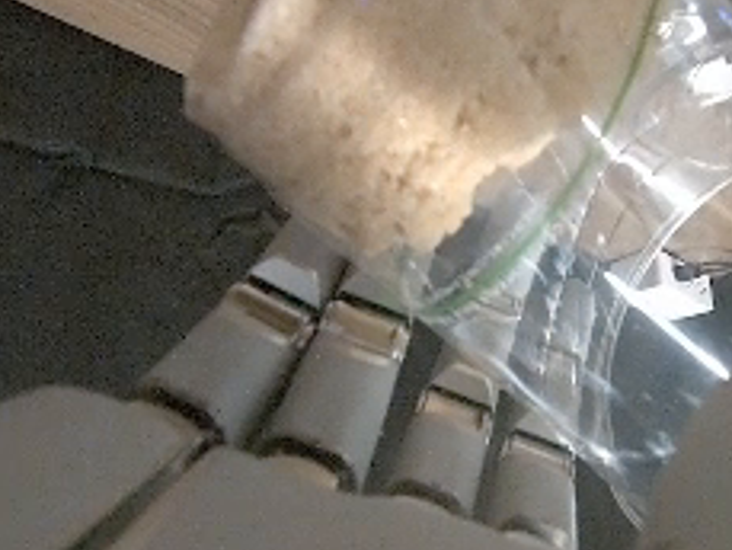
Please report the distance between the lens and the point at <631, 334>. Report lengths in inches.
approx. 4.2 inches
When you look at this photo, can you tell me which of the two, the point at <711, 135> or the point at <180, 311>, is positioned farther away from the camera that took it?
the point at <180, 311>
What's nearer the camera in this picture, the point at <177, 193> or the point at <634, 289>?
the point at <634, 289>
